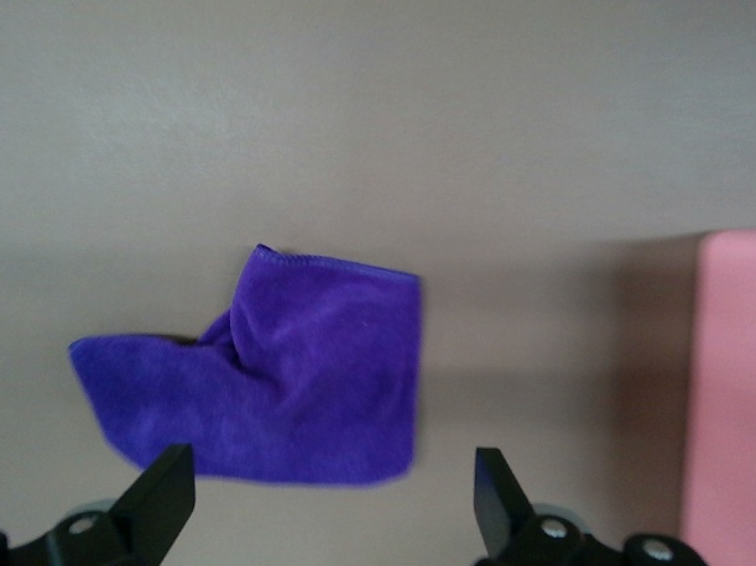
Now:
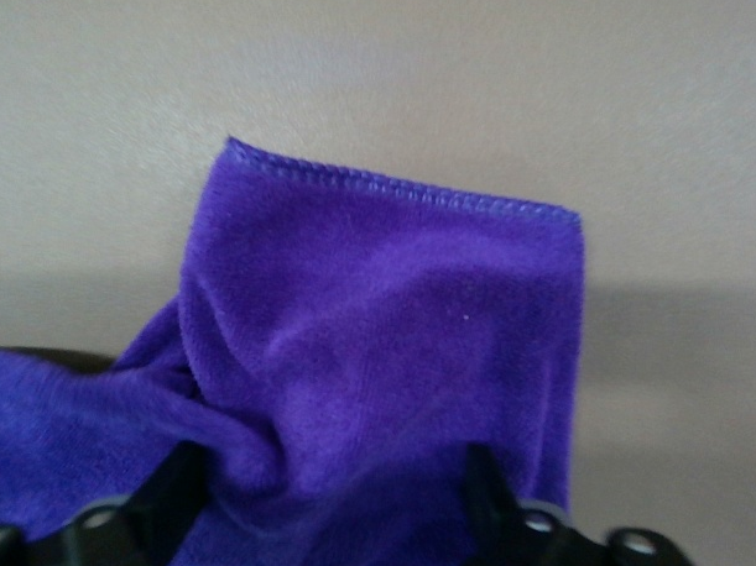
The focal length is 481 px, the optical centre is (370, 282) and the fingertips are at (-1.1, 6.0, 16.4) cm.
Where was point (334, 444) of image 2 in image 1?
[305, 381]
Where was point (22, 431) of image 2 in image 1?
[152, 375]
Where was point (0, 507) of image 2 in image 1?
[139, 414]
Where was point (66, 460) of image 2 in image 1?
[171, 390]
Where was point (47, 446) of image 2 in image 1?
[163, 383]
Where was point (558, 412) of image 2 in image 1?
[409, 366]
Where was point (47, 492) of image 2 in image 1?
[162, 406]
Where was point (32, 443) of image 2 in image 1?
[156, 381]
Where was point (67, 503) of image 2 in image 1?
[172, 412]
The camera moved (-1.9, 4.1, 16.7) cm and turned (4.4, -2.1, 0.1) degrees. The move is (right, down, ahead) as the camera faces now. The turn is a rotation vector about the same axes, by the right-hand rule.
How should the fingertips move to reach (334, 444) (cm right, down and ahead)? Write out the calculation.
Match in image 1: (305, 381)
Lens distortion: small
With the camera's turn undone = (305, 381) rotated by (-4.4, 2.1, -0.1) degrees = (322, 420)
Parallax in y = 420 − 444 = -24 px
Pixels from centre = 420 − 282 = 138 px
Depth = (focal length × move down − pixels from centre × move ahead) / parallax = (481 × 4.1 − 138 × 16.7) / (-24) = (1972.1 − 2304.6) / (-24) = -332.5 / (-24) = 13.9 cm
Right of the camera = (x − centre x) × depth / focal length = (334 − 370) × 13.9 / 481 = -1.0 cm
Down from the camera = (y − centre y) × depth / focal length = (444 − 282) × 13.9 / 481 = 4.7 cm
Offset = (right, down, depth) − fingertips = (-1.0, 4.7, 13.9) − (-1.1, 6.0, 16.4) = (0.1, -1.3, -2.5) cm
Would the fingertips close on that exact spot? maybe
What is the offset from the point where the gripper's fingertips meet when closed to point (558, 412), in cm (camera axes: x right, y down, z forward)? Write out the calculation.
Match in image 1: (409, 366)
Lens distortion: small
With the camera's turn undone = (409, 366) rotated by (-4.4, 2.1, -0.1) degrees = (428, 405)
Parallax in x = 428 − 558 = -130 px
Pixels from centre = 428 − 370 = 58 px
Depth = (focal length × move right − pixels from centre × move ahead) / parallax = (481 × (-1.9) − 58 × 16.7) / (-130) = (-913.9 − 968.6) / (-130) = -1882.5 / (-130) = 14.5 cm
Right of the camera = (x − centre x) × depth / focal length = (558 − 370) × 14.5 / 481 = 5.7 cm
Down from the camera = (y − centre y) × depth / focal length = (412 − 282) × 14.5 / 481 = 3.9 cm
Offset = (right, down, depth) − fingertips = (5.7, 3.9, 14.5) − (-1.1, 6.0, 16.4) = (6.8, -2.1, -1.9) cm
Would the fingertips close on that exact spot? no
